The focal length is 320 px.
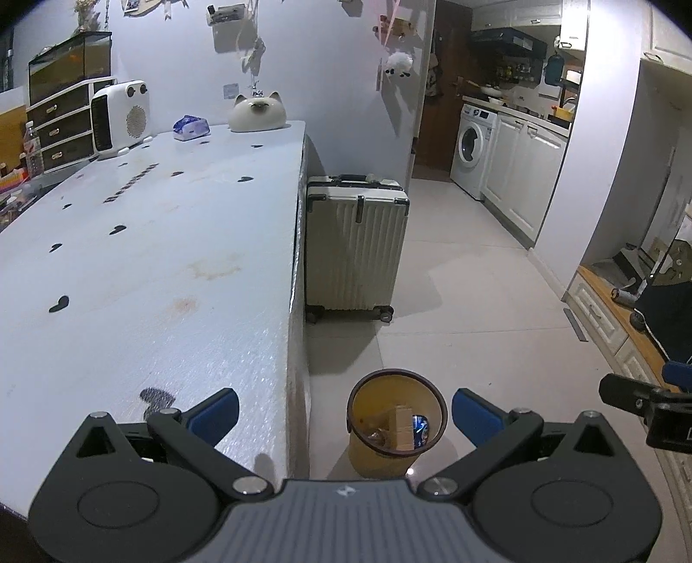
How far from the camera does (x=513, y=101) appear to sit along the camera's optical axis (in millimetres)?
2297

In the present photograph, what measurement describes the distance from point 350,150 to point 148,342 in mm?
1075

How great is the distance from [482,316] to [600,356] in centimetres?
71.0

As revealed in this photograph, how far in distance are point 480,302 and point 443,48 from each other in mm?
2619

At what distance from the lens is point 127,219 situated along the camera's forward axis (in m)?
0.37

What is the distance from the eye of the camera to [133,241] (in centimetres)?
32.7

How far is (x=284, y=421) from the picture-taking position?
7.10 inches

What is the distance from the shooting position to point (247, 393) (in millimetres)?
191

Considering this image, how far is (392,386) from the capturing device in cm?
85.1

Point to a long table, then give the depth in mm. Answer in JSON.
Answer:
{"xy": [152, 243], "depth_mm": 325}

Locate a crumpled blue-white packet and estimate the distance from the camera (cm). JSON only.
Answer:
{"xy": [191, 128], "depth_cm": 75.4}

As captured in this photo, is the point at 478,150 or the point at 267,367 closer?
the point at 267,367

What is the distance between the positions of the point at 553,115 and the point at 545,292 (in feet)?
3.75

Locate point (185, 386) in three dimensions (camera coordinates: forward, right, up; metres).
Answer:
(0.190, -0.104, -0.045)

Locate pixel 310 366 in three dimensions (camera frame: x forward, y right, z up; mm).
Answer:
(1148, -123, -179)

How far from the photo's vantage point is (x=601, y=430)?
69 millimetres

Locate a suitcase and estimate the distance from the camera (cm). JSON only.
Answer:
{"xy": [357, 247], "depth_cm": 110.5}

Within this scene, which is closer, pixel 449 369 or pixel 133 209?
pixel 133 209

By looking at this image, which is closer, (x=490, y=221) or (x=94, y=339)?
(x=94, y=339)

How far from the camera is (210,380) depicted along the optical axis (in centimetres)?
19.6
